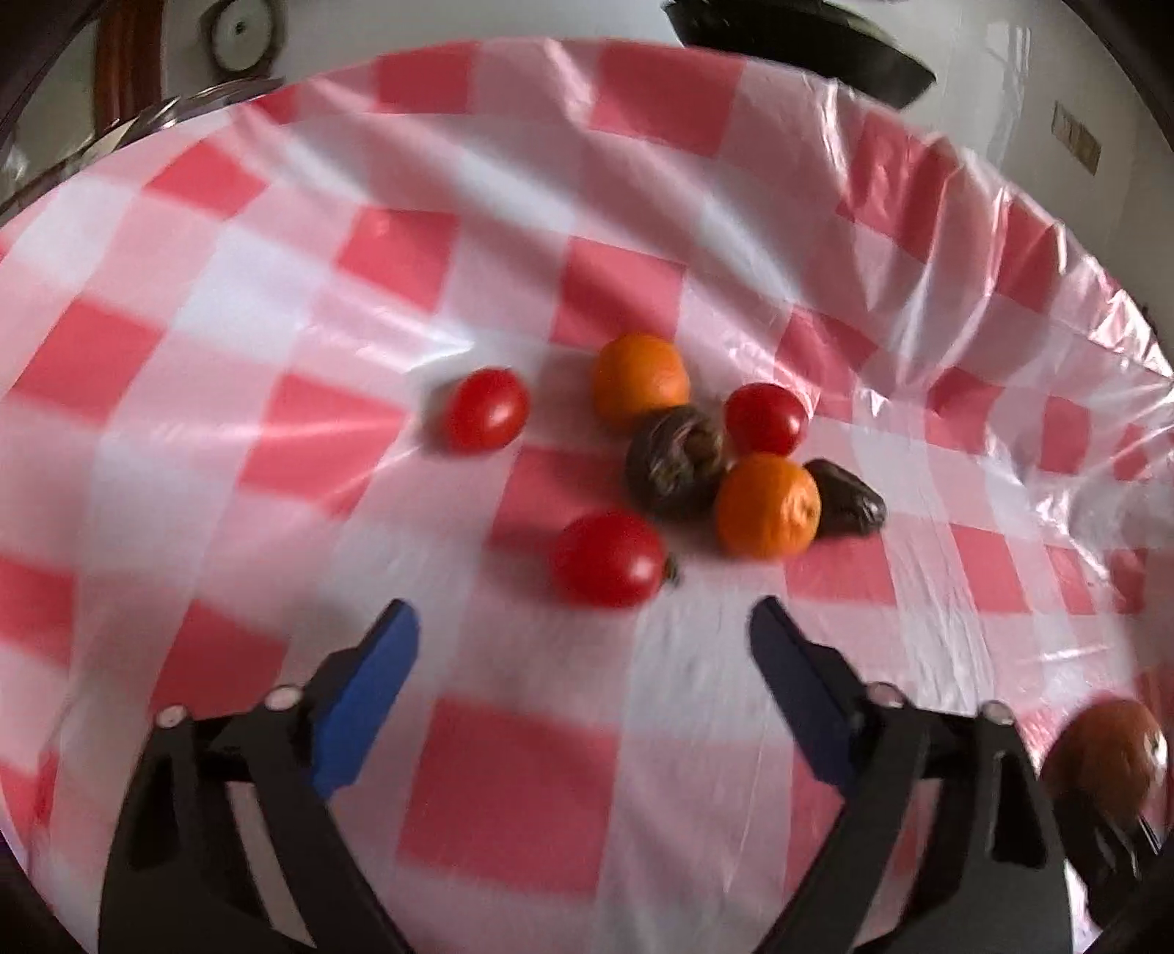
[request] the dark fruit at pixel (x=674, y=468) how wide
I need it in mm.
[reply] approx. 35 millimetres
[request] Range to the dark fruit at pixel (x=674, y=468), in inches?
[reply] approx. 6 inches
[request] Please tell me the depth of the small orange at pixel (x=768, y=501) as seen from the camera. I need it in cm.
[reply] approx. 14 centimetres
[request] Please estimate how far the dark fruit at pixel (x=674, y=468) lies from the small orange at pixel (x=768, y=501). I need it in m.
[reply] approx. 0.04 metres
